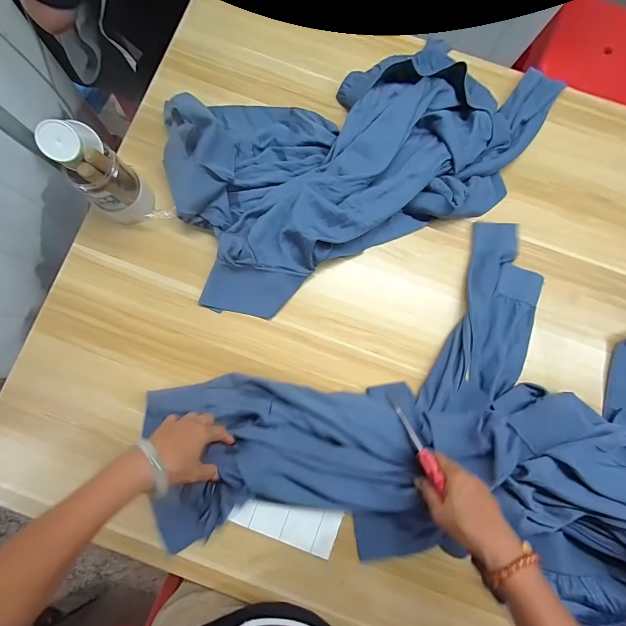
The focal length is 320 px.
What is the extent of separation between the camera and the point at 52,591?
11.74 inches

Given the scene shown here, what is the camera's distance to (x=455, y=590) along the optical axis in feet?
1.535

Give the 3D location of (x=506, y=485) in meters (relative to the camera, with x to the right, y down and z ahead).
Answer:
(0.269, 0.239, 0.447)

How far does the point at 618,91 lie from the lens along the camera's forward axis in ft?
2.860

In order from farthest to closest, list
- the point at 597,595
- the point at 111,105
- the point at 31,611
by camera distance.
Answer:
the point at 111,105, the point at 597,595, the point at 31,611

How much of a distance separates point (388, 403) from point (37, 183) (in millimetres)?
993

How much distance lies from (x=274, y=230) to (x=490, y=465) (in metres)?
0.464

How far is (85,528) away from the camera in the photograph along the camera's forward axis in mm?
319

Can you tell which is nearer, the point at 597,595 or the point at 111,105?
the point at 597,595

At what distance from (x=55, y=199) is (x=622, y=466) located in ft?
4.278

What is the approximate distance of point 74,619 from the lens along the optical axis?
1063 mm

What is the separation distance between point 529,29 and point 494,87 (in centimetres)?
43.0

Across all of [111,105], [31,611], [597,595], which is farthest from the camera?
[111,105]

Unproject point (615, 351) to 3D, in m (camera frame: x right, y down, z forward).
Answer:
(0.495, 0.063, 0.527)

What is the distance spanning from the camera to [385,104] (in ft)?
1.682

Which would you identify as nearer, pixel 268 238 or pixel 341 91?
pixel 268 238

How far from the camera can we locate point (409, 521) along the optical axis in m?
0.485

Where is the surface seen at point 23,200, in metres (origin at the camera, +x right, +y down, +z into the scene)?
(-0.705, -0.274, 0.784)

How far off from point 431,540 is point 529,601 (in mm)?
193

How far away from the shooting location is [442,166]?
20.36 inches

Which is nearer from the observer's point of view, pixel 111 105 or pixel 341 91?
pixel 341 91

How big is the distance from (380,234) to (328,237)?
10.7cm

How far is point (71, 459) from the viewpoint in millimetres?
493
